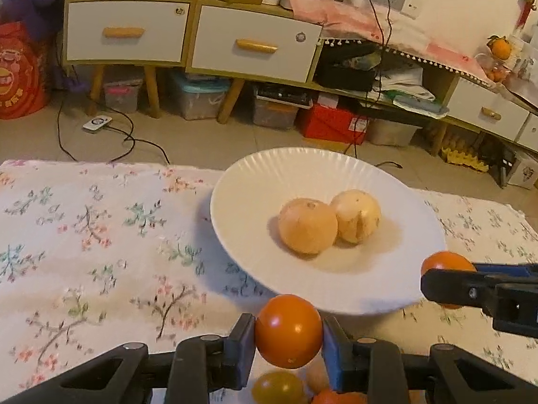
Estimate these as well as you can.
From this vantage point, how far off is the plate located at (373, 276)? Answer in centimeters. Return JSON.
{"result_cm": 28.6}
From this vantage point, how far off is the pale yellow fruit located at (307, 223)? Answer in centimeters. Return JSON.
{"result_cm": 28.4}
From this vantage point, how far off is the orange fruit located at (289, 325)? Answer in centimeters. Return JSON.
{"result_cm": 13.7}
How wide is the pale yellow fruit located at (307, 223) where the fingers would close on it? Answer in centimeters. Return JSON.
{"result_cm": 5.0}
